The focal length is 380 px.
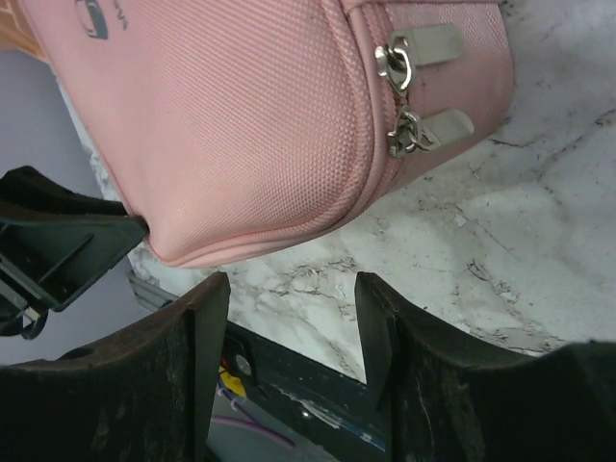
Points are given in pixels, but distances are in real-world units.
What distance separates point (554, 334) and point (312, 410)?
275mm

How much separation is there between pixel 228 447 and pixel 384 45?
688 mm

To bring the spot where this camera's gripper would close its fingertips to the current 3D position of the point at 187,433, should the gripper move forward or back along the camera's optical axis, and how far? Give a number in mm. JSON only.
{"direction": "back", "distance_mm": 55}

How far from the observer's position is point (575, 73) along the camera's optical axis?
0.456 ft

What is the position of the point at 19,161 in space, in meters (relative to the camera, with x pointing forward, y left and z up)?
(0.583, 0.452, 0.111)

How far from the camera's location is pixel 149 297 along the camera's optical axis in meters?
0.676

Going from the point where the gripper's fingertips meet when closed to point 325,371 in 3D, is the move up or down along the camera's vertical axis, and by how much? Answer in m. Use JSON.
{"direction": "down", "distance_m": 0.108}

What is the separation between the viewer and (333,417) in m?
0.366

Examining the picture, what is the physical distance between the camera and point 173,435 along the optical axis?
0.085 m

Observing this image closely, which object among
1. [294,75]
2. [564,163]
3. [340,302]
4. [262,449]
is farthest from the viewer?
[262,449]

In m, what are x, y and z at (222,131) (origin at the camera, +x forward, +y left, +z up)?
(0.135, 0.031, 0.036)

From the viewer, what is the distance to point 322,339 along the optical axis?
0.329m

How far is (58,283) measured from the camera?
25.7 centimetres

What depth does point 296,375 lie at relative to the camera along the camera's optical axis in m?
0.389

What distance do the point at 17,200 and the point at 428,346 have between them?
0.310 m

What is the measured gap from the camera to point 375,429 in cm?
32.4

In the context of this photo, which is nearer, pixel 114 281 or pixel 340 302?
pixel 340 302

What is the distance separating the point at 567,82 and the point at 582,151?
0.027 m

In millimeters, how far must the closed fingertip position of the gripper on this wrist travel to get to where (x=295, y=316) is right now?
206

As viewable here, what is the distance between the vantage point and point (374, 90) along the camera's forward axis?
9.4 cm

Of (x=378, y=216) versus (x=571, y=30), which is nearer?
(x=571, y=30)

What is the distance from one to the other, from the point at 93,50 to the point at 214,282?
5.39 inches

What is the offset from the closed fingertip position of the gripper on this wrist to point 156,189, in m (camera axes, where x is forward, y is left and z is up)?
(0.050, 0.074, 0.041)

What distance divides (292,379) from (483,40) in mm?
358

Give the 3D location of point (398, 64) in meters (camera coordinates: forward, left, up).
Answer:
(0.095, -0.022, 0.042)

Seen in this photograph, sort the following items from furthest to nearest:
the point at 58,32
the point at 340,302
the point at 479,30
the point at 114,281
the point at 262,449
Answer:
1. the point at 114,281
2. the point at 262,449
3. the point at 340,302
4. the point at 58,32
5. the point at 479,30

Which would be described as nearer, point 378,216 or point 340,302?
point 378,216
